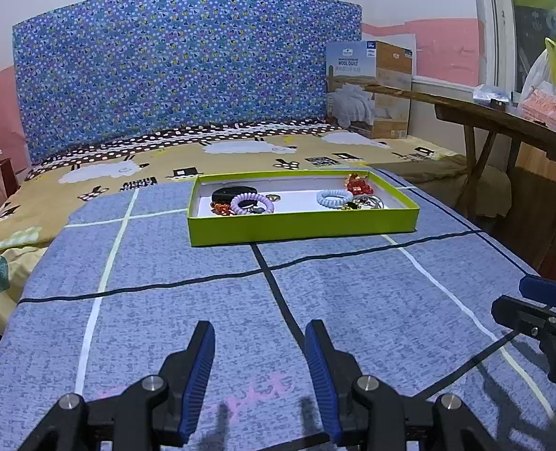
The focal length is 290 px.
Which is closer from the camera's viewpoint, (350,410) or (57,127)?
(350,410)

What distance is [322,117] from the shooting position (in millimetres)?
1646

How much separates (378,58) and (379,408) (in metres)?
1.458

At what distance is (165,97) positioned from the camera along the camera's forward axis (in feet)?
4.133

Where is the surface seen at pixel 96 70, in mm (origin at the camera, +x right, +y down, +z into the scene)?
(-854, -785, 1043)

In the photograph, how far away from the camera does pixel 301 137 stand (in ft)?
4.175

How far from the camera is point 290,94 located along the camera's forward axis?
151.0cm

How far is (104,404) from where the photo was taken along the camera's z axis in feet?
0.202

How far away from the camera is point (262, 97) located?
146.0cm

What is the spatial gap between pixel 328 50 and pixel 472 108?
4.054 ft

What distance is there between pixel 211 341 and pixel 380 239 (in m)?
0.264

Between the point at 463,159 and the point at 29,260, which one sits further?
the point at 463,159

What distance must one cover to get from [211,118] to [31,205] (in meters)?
1.015

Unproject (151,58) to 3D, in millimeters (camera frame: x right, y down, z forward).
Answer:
(-593, -841, 1139)

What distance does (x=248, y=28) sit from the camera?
1.254 metres

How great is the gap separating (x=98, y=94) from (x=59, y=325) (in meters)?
1.366

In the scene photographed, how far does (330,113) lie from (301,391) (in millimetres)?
1646

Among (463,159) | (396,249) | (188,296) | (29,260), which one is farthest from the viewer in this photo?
(463,159)

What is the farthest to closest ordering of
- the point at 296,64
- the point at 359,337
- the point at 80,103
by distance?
the point at 296,64, the point at 80,103, the point at 359,337

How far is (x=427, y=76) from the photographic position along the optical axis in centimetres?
128.9

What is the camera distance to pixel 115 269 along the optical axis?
25.7 cm

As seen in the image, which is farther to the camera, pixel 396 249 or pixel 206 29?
pixel 206 29

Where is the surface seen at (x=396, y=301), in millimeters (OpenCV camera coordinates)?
(103, 63, 227)
